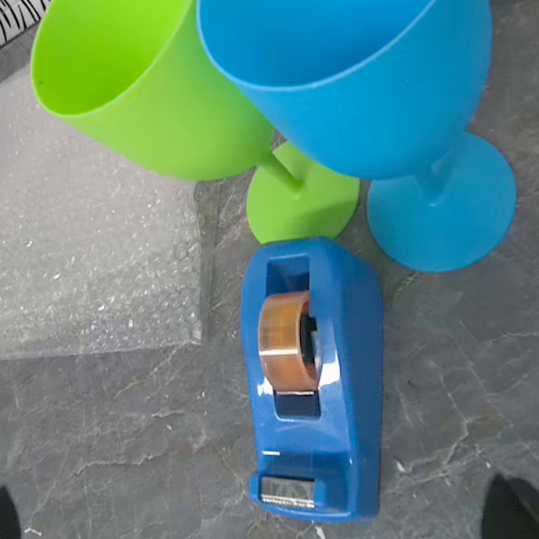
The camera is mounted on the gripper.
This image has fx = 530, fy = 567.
gripper aperture needed for the blue tape dispenser near (313, 298) in cm? -> I'd say 6.4 centimetres.
What's the camera depth reading for the bubble wrap sheet near (57, 256) in cm? -> The bubble wrap sheet near (57, 256) sits about 40.8 centimetres away.
The blue tape dispenser near (313, 298) is how far from the camera in cm? -> 23.9 centimetres, roughly.
Now find how far the bubble wrap sheet near (57, 256) is from the blue tape dispenser near (313, 298). (in cm) -> Around 24.5 centimetres, point to point.
